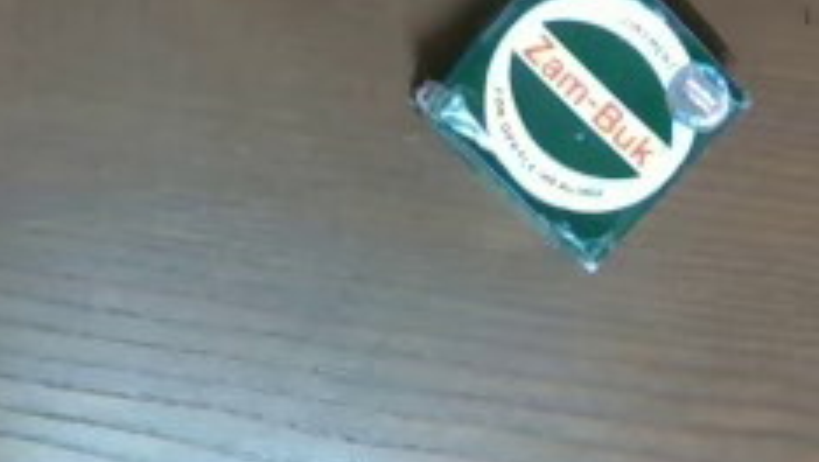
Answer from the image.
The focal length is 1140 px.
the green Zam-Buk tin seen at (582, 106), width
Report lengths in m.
0.060 metres.
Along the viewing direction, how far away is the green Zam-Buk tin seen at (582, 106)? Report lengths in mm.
290 millimetres.
